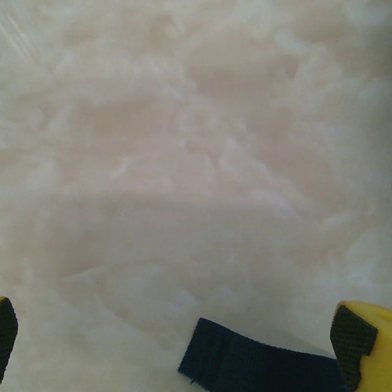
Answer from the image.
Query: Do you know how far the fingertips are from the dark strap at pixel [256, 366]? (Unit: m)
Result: 0.067
